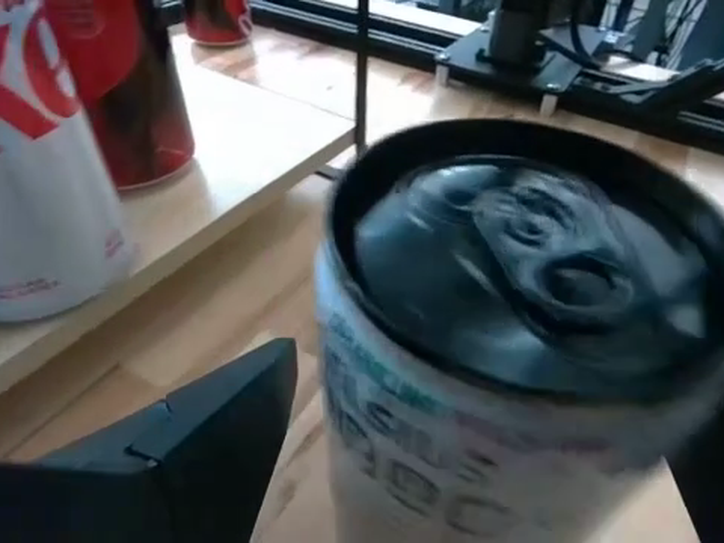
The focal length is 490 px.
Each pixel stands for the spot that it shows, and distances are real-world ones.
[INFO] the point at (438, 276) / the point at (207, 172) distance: 9 in
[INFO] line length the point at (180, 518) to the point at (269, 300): 8 in
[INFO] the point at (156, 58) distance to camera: 9 in
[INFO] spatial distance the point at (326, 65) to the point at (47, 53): 15 in
